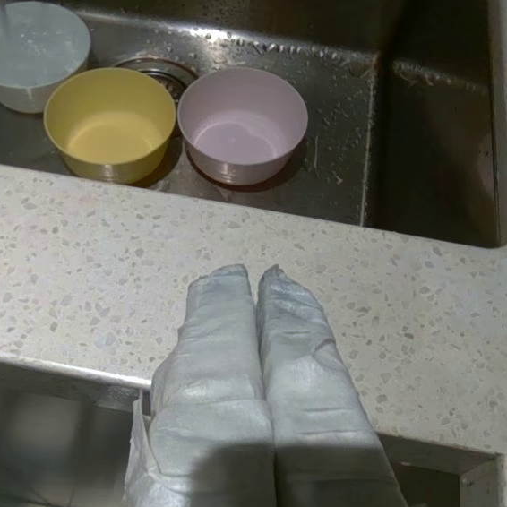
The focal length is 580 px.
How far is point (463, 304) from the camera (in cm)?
23.2
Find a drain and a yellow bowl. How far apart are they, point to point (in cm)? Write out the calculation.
Drain: pixel (182, 77), depth: about 55.5 cm
Yellow bowl: pixel (110, 110), depth: about 51.8 cm
Gap across the image: about 7.8 cm
Depth gap = 55.5 - 51.8 = 3.7 cm
Straight-line distance = sqrt(gap across the image^2 + depth gap^2) = sqrt(7.8^2 + 3.7^2) = 8.6 cm
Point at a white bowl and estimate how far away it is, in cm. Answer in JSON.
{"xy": [27, 41], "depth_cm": 53.4}
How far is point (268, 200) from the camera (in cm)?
51.2
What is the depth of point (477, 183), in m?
0.295
